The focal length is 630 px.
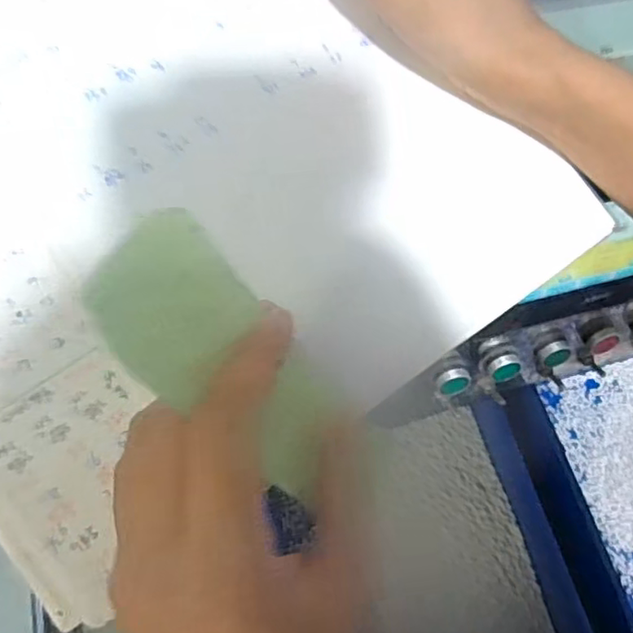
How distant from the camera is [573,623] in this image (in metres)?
0.601

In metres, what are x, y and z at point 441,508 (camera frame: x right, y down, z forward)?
(0.141, 0.208, 0.685)

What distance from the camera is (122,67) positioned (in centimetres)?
27.6

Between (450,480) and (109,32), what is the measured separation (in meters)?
0.573

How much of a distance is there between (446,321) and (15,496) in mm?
178

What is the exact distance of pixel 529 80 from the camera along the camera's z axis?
0.790 feet

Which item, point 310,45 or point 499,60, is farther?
point 310,45

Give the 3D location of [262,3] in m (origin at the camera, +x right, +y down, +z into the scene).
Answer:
(-0.023, -0.144, 0.289)

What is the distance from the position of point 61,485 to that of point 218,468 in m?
0.105

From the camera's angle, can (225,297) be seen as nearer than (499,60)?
Yes

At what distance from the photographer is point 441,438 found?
2.421 feet

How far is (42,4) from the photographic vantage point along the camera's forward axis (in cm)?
27.8

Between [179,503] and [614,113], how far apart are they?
21.6cm

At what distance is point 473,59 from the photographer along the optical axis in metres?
0.243

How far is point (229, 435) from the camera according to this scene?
180mm

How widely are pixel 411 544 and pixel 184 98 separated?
553 millimetres

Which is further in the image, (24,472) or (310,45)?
(310,45)

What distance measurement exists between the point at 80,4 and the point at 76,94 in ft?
0.135

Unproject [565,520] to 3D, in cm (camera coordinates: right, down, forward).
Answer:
(25.3, 20.3, 61.5)

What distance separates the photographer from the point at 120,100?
0.899 feet

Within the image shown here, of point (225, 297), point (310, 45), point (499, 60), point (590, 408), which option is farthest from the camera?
point (590, 408)

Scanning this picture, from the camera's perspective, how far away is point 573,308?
45.1 centimetres

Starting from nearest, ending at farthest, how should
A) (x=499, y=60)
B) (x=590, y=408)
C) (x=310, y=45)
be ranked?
(x=499, y=60)
(x=310, y=45)
(x=590, y=408)
